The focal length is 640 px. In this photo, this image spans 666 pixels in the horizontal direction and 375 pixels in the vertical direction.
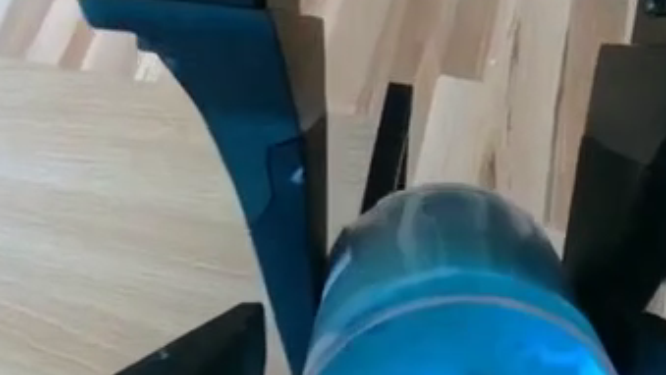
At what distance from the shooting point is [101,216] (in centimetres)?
29.6

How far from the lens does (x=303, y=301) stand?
0.386ft

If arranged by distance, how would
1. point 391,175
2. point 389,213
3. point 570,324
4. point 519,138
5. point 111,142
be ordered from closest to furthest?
point 570,324, point 389,213, point 391,175, point 111,142, point 519,138

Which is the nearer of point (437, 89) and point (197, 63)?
point (197, 63)

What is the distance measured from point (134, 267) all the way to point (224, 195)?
0.051 metres

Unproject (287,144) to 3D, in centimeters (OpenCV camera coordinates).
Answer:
(-0.7, -0.7, 10.7)

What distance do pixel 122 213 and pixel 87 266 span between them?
0.092 ft

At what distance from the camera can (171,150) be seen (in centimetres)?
30.7

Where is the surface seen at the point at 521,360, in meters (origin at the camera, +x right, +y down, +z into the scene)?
(0.028, 0.026, 0.092)

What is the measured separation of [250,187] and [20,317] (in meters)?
0.215

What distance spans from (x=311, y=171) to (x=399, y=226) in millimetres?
18

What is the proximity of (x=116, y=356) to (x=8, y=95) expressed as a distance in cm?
14.5

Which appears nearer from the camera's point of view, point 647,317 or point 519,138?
point 647,317

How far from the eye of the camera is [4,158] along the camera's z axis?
1.022ft

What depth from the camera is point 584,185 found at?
126 mm

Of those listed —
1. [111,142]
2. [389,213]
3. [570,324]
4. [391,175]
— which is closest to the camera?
[570,324]

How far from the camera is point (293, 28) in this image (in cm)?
10.6

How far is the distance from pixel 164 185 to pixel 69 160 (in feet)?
0.158

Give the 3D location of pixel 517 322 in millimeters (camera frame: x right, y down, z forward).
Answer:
(27, 20, 89)

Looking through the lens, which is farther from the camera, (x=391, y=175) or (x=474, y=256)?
(x=391, y=175)

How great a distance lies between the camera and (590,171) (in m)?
0.126

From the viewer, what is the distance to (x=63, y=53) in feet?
1.682

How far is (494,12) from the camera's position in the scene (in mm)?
501
